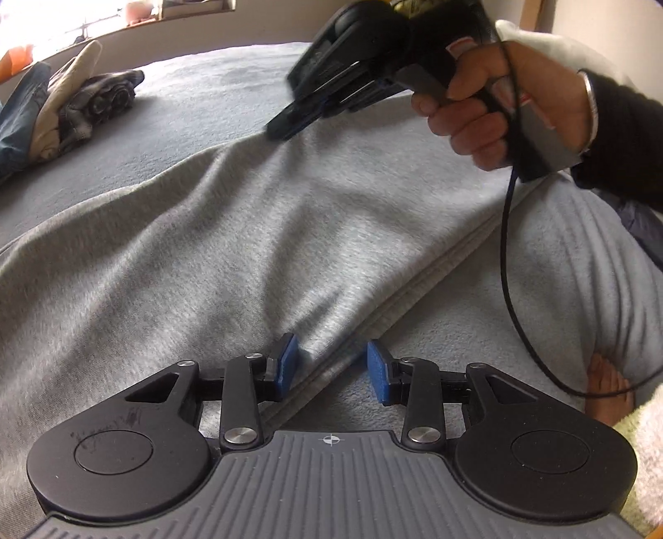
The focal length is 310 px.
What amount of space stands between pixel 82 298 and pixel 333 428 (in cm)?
15.7

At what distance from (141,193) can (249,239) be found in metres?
0.092

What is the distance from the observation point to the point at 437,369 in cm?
9.4

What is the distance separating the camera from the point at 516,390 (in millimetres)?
75

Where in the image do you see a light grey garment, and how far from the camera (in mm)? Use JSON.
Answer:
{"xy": [249, 249], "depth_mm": 180}

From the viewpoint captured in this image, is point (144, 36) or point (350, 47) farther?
point (144, 36)

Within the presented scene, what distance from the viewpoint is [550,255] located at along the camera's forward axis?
23.2cm

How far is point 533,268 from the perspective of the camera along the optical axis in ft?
0.710

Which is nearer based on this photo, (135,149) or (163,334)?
(163,334)

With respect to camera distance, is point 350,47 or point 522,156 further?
point 522,156

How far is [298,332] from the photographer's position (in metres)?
0.148

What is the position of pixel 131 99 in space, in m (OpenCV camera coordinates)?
(-0.329, -0.279, 0.366)

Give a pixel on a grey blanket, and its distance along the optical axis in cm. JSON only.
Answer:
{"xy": [207, 83], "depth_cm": 43.6}

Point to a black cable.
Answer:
(504, 248)

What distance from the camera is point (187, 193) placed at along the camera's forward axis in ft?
0.661

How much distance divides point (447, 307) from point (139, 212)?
212mm

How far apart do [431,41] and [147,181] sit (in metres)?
0.211

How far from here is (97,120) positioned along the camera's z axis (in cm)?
31.0

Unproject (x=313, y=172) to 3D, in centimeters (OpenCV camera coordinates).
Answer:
(-1.6, -8.0, 24.4)

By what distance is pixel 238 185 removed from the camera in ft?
0.708
